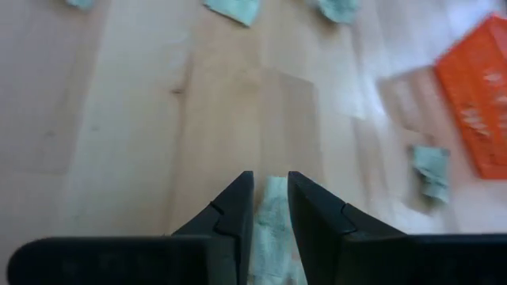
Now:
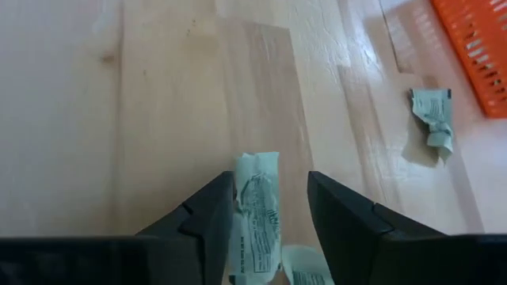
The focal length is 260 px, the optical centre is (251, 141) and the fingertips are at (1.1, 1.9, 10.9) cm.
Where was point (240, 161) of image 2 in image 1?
[268, 180]
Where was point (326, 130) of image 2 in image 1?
[339, 169]
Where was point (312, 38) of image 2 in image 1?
[333, 91]
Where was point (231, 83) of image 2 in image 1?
[267, 121]
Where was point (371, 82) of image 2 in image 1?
[379, 134]
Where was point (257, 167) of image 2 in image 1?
[279, 187]
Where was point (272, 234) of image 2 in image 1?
[284, 246]
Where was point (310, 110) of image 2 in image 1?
[327, 151]
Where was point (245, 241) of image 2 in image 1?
[263, 248]
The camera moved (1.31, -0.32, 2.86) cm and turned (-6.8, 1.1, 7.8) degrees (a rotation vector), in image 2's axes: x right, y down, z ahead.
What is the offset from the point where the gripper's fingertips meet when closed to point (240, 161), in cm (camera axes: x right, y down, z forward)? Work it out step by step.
In image 1: (268, 180)
Lens distortion: small
Corrected for the turn = (268, 180) rotated by (6.8, -1.1, -7.8) degrees = (266, 147)
Disparity in x = 266 - 240 = 26 px
Pixels from centre = 266 - 251 = 15 px
Depth = (focal length · move right - pixels from centre · move ahead) / disparity = (260 · 1.31 - 15 · 2.86) / 26 = (340.6 - 42.9) / 26 = 297.7 / 26 = 11.4 cm
Right of the camera = (x - centre x) · depth / focal length = (240 - 251) · 11.4 / 260 = -0.5 cm
Down from the camera = (y - centre y) · depth / focal length = (161 - 141) · 11.4 / 260 = 0.9 cm
Offset = (right, down, depth) - fingertips = (-0.5, 0.9, 11.4) - (1.1, 1.9, 10.9) = (-1.6, -1.0, 0.5) cm
Would the fingertips close on that exact spot? maybe
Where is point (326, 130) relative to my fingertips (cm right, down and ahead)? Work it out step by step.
In image 1: (339, 169)
Lens distortion: small
Corrected for the turn = (339, 169) rotated by (6.8, -1.1, -7.8) degrees = (334, 126)
Disparity in x = 334 - 326 = 8 px, too small to triangulate
Depth by eye ≈ 14.1 cm
Right of the camera = (x - centre x) · depth / focal length = (326 - 251) · 14.1 / 260 = 4.1 cm
Down from the camera = (y - centre y) · depth / focal length = (130 - 141) · 14.1 / 260 = -0.6 cm
Offset = (right, down, depth) - fingertips = (4.1, -0.6, 14.1) - (1.1, 1.9, 10.9) = (3.0, -2.5, 3.2) cm
Would the fingertips close on that exact spot? no
